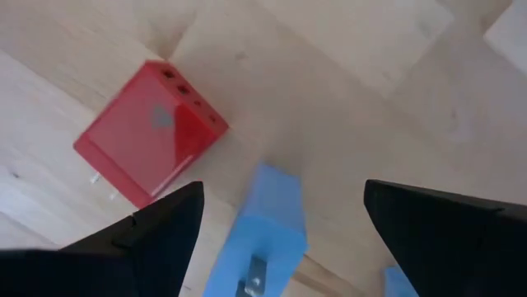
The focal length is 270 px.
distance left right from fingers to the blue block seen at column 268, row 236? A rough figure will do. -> Left: 0.01 m
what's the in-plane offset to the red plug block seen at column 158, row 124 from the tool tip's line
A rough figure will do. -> Left: 0.06 m / up: 0.02 m
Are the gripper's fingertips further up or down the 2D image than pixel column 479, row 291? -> Up
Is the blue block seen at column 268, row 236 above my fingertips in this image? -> No
